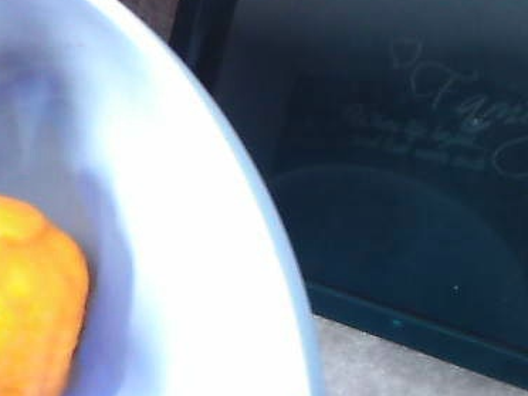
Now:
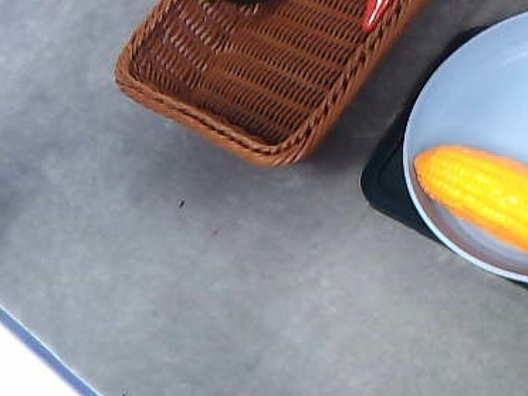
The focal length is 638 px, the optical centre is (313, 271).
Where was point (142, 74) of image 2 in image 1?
out of view
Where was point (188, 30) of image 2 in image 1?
out of view
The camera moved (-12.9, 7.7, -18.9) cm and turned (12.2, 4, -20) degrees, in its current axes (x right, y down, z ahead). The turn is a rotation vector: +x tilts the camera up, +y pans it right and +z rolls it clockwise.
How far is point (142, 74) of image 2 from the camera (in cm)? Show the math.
In image 1: out of view, so can't triangulate
Depth by eye ~ 51.4 cm
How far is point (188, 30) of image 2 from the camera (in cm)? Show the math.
In image 1: out of view, so can't triangulate
Depth by eye ~ 53.1 cm
